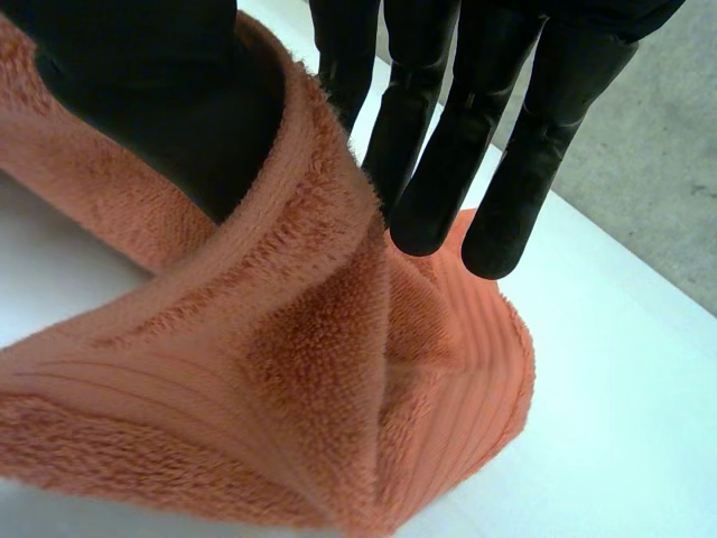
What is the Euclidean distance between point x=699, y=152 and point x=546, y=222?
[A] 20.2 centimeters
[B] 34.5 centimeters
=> [A]
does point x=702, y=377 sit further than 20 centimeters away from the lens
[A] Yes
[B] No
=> [A]
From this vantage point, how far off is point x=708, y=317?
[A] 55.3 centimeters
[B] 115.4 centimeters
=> [A]
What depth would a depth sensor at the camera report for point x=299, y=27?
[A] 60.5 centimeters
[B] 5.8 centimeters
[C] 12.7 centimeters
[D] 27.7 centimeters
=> [A]
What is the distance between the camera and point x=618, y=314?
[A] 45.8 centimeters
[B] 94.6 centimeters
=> [A]
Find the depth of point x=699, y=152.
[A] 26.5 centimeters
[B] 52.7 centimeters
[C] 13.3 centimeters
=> [B]
